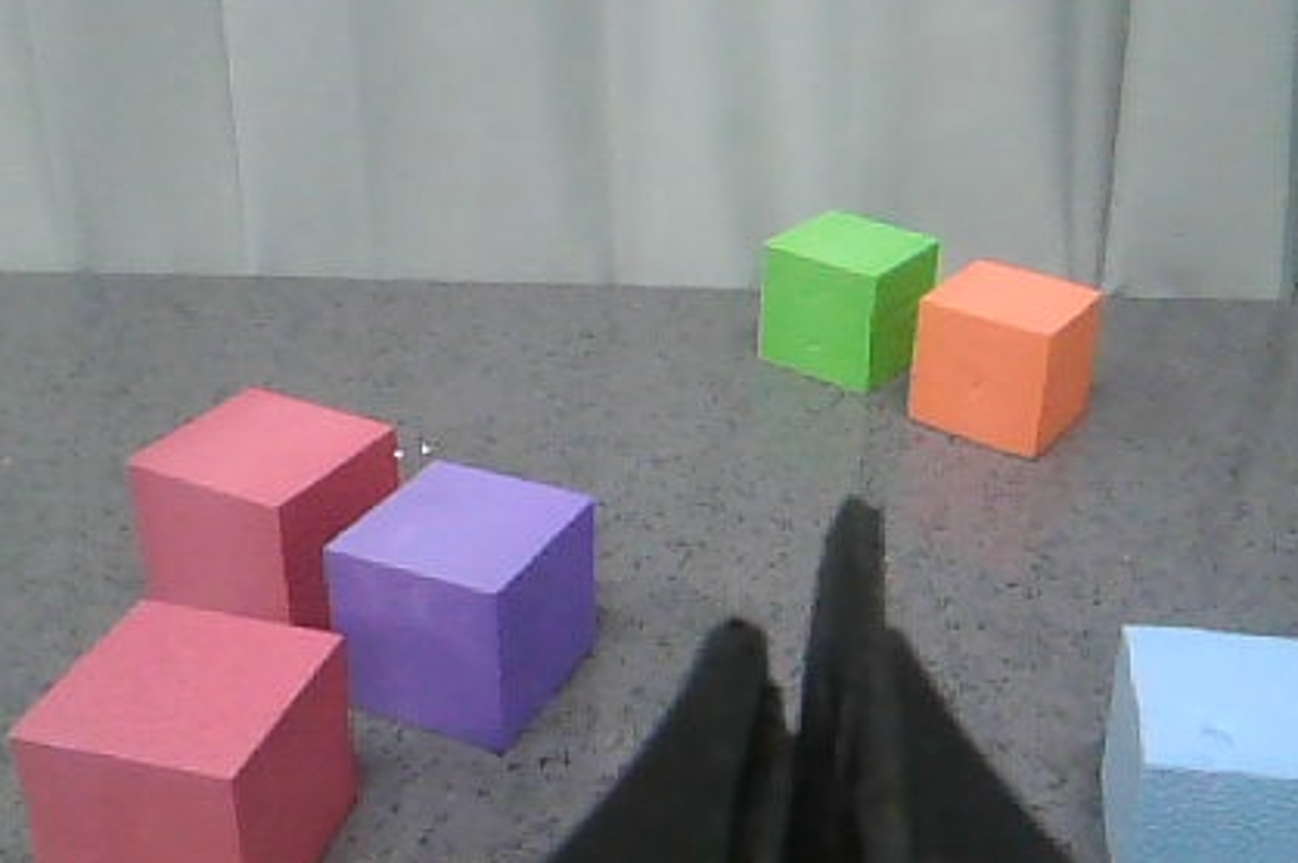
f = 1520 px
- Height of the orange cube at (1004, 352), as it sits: 6.1cm
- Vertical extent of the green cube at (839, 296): 6.0cm
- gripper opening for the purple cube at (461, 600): 9.0cm
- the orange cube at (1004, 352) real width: 7.9cm
